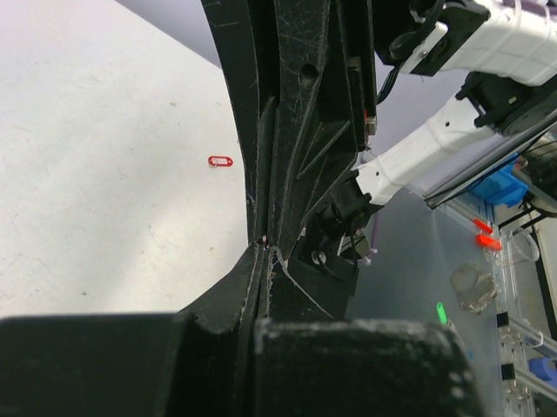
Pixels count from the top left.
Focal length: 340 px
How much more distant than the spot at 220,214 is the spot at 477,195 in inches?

18.3 inches

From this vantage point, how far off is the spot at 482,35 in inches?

11.1 inches

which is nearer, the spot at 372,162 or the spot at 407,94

The spot at 372,162

